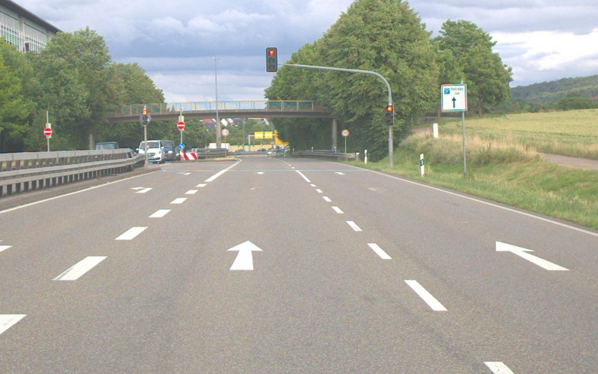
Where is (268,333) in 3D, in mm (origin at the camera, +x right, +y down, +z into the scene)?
(-233, 1121, 11673)

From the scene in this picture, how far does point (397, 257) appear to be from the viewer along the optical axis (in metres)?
19.0

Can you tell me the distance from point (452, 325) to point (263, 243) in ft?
30.5

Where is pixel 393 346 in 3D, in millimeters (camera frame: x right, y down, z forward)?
(682, 1147, 10998)

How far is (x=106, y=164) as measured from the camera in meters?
52.6

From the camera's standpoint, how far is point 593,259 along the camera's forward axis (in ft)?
62.0

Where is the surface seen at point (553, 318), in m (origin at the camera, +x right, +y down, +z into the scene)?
(2.17, 1.11, 13.03)

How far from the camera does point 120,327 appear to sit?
475 inches

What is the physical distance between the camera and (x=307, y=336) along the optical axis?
1152 centimetres

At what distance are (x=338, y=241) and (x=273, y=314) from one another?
9.23 metres

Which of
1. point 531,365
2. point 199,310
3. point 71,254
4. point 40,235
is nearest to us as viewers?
point 531,365

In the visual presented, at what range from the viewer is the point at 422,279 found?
1637 centimetres

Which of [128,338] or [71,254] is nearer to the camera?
[128,338]

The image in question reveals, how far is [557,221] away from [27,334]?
1771 cm

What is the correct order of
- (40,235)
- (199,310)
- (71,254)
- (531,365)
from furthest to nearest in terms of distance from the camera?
(40,235), (71,254), (199,310), (531,365)

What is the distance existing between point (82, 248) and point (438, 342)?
9.90m

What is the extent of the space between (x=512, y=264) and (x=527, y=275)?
1.44m

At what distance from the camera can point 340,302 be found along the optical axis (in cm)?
1388

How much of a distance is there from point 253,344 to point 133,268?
251 inches

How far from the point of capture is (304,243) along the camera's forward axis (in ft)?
70.8

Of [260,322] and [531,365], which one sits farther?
[260,322]

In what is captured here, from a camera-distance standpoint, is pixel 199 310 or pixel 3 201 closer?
pixel 199 310

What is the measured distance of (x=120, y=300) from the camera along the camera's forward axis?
14.0 m
